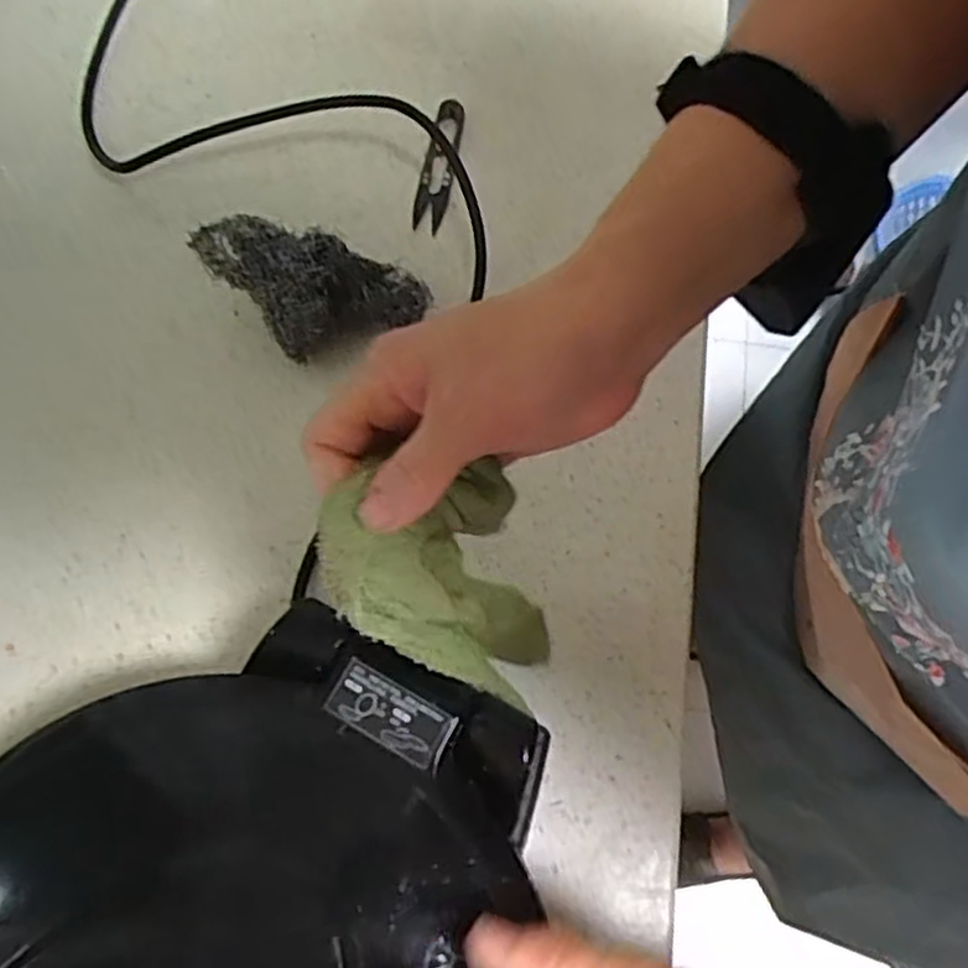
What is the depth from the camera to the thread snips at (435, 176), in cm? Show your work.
Edge pixels: (459, 102), (431, 233)
Actual size across the view ~ 8.9 cm
Size in the image = sqrt((459 - 431)**2 + (233 - 102)**2) = 134 px
Focal length ~ 840 px
Distance from the camera = focal length * actual size / size in the image = 840 * 8.9 / 134 = 55.8 cm
